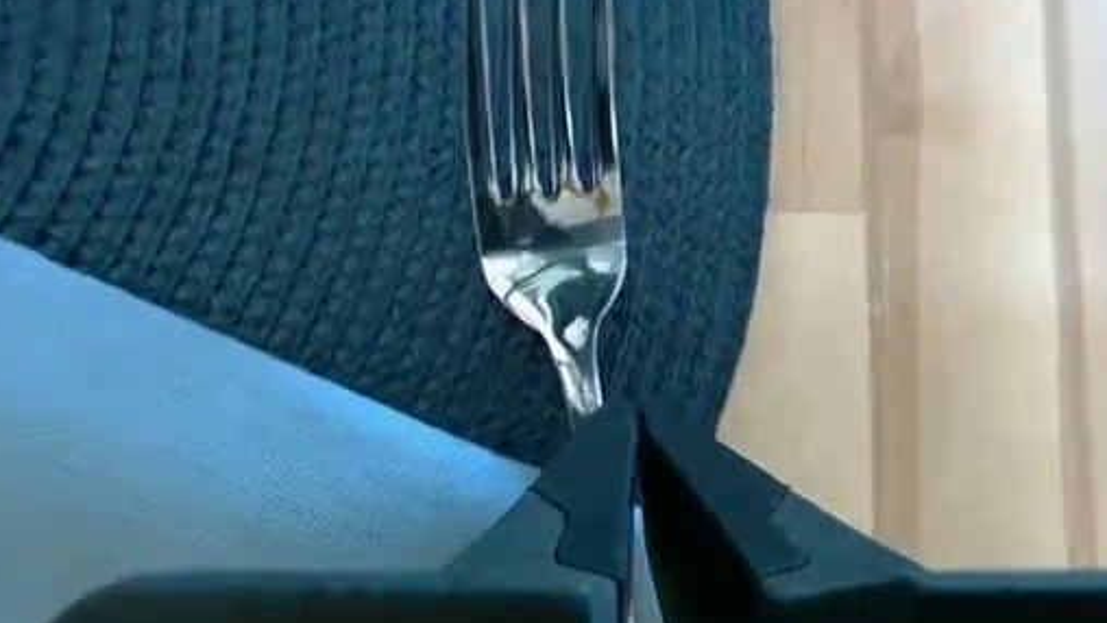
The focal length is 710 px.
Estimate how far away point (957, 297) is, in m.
0.151
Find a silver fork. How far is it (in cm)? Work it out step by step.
Location: (543, 203)
Edges: (470, 172), (620, 165)
Size in pixels = sqrt((620 - 470)**2 + (172 - 165)**2) = 150 px
Physical size ~ 2.6 cm
Depth = focal length * physical size / size in pixels = 710 * 2.6 / 150 = 12.3 cm
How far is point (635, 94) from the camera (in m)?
0.127
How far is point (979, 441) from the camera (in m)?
0.150
